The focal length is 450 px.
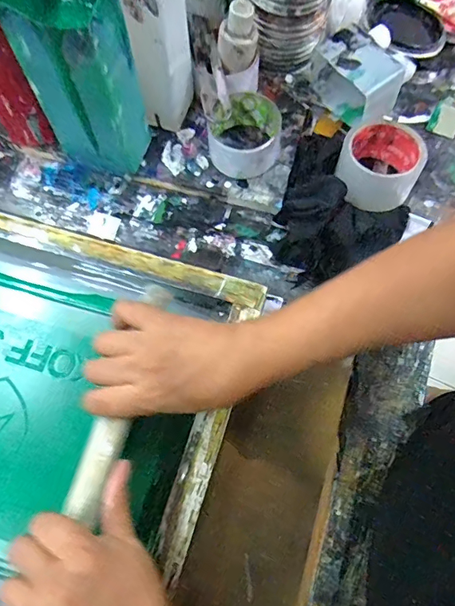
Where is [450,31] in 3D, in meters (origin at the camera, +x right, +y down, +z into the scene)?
(0.301, -0.359, 0.655)

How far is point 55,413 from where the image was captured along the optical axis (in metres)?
0.462

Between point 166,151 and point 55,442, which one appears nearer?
point 55,442

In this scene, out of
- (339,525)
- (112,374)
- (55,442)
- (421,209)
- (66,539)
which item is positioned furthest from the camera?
(421,209)

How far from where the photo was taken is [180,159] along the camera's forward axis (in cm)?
56.6

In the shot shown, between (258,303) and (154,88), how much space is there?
26.8cm

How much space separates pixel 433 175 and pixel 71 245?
17.12 inches

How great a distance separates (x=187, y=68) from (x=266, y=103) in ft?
0.316

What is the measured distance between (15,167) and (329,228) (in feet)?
1.289

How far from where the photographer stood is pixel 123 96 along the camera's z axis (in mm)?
477

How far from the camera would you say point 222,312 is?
48.8 cm

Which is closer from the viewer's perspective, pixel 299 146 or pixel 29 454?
pixel 29 454

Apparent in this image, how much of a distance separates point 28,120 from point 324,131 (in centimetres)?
35.6

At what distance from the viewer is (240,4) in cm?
52.5

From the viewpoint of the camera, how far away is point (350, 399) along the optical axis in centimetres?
46.2

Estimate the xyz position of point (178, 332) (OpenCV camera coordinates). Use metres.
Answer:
(-0.039, 0.026, 0.351)

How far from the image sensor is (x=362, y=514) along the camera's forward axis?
411 mm

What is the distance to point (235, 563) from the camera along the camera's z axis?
447 mm

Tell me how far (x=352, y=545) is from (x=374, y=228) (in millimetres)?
348

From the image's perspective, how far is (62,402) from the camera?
46.3 centimetres

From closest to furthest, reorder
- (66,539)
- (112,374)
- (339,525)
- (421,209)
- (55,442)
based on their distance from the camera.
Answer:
(66,539) < (112,374) < (339,525) < (55,442) < (421,209)

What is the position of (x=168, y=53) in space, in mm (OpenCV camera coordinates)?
(-60, -252, 495)

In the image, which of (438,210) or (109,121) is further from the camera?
(438,210)
